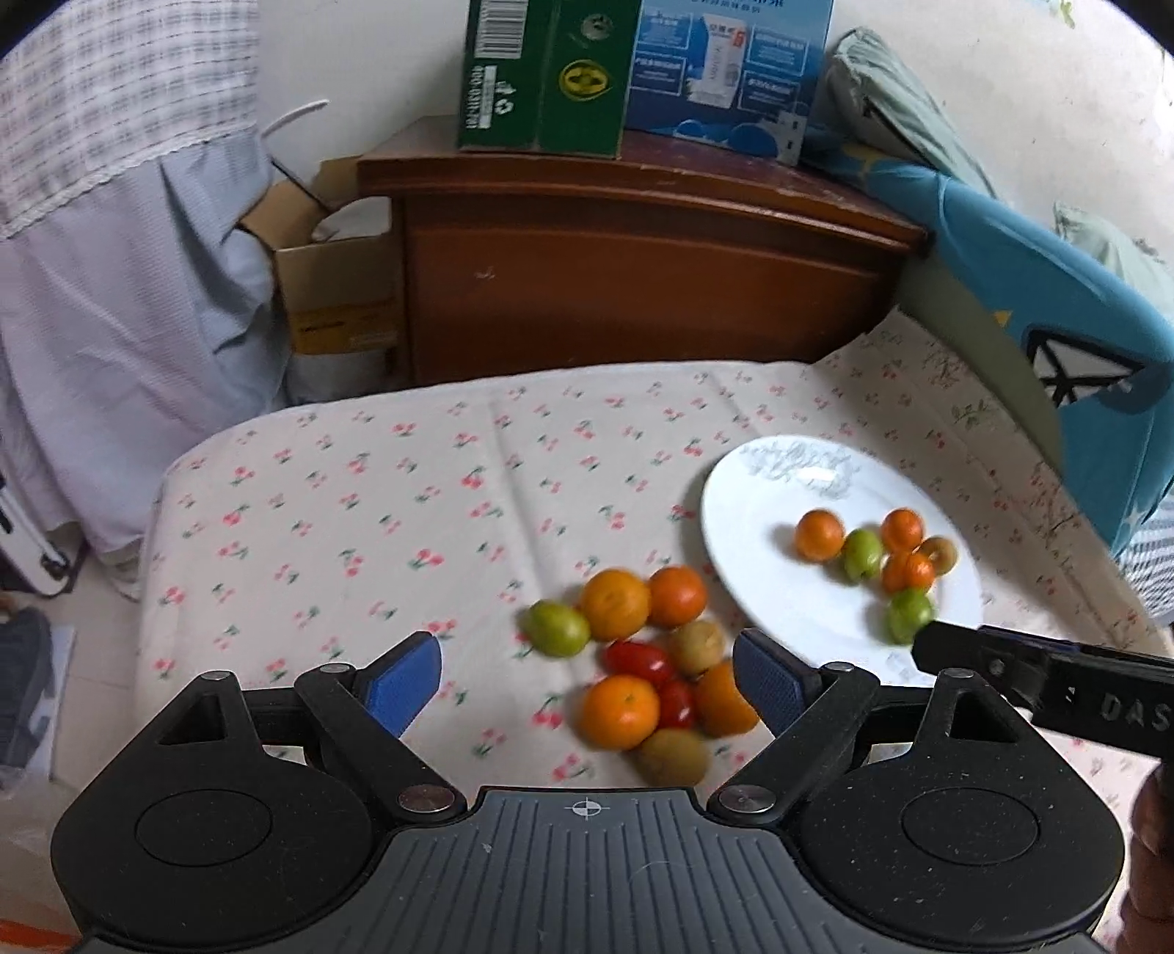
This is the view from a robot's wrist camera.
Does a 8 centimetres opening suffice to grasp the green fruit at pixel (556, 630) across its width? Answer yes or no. yes
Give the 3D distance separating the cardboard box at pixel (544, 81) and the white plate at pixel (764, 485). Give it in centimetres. 31.8 centimetres
